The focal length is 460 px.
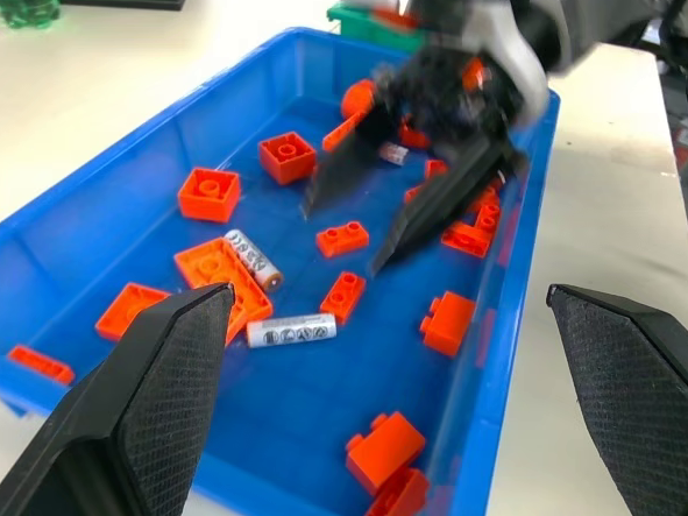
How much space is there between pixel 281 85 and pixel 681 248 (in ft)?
1.10

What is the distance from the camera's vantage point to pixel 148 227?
0.28 metres

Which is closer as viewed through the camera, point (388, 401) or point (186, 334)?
point (186, 334)

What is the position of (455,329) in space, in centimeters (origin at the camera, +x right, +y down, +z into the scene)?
(5.7, 3.7, 23.5)

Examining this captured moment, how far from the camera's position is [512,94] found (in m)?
0.20

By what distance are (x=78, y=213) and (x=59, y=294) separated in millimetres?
42

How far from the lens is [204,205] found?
0.923ft

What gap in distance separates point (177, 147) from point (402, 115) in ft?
0.47

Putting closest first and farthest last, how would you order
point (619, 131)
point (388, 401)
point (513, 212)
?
point (388, 401), point (513, 212), point (619, 131)

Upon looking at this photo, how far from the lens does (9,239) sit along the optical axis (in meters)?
0.20

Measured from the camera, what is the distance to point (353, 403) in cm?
21.8

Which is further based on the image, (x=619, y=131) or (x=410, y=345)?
(x=619, y=131)

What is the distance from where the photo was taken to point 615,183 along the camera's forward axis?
0.38m

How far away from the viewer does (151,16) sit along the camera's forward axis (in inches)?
21.12

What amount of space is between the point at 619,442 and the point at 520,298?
12.9 centimetres

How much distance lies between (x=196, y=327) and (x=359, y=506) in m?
0.14

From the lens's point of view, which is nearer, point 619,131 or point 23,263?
point 23,263

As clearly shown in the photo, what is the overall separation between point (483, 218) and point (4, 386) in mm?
259

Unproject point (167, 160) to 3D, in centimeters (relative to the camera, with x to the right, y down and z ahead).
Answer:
(-10.8, -5.9, 28.1)

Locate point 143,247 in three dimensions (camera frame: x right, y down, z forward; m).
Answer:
(-0.119, -0.006, 0.274)

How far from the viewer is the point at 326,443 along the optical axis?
20.4 cm

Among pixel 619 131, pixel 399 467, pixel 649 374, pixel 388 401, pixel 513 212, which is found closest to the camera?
pixel 649 374

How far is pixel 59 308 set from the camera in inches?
9.23
